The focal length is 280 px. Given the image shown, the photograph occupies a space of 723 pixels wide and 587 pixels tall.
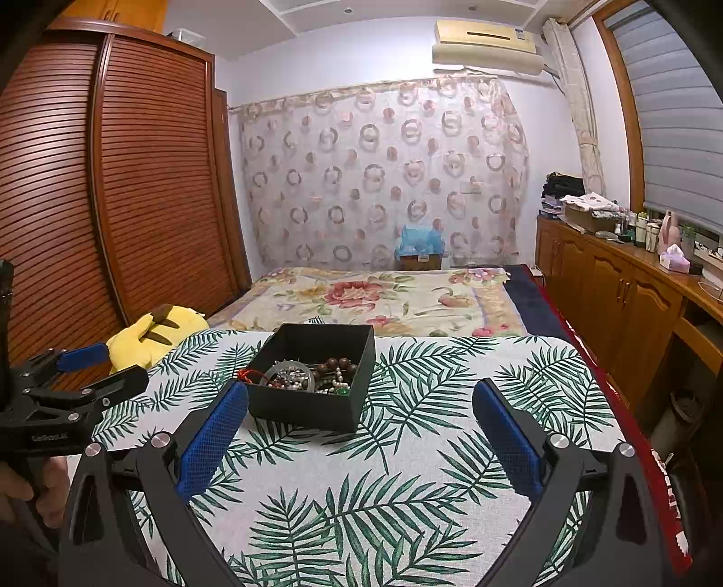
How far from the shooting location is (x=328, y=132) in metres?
1.846

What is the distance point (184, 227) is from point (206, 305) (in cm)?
38.8

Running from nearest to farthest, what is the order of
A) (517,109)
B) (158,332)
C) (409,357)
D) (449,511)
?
1. (449,511)
2. (409,357)
3. (158,332)
4. (517,109)

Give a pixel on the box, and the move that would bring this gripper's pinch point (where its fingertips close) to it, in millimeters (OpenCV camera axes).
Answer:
(312, 411), offset (-47, 67, 124)

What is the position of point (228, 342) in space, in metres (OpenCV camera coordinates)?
(-0.230, 0.067, 0.445)

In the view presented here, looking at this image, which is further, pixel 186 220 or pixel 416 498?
pixel 186 220

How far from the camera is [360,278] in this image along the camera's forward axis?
144.7 centimetres

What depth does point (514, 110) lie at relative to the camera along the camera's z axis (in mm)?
1485

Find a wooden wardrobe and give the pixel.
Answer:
(113,203)

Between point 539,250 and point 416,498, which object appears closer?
point 416,498

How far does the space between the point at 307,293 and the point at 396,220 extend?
1.087 metres

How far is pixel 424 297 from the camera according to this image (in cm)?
119.9

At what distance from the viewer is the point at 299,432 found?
0.266 m

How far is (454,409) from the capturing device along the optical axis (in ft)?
0.886

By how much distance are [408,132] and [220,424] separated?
2176mm

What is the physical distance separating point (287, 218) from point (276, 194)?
0.734 ft

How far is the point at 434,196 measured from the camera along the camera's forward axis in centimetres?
194.4

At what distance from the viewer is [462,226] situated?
1.973 meters

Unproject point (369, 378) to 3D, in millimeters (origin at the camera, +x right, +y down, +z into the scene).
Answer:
(11, 89, 327)

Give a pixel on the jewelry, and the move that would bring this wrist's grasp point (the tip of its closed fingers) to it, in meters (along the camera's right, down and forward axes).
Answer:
(310, 377), offset (-0.056, 0.044, 0.169)
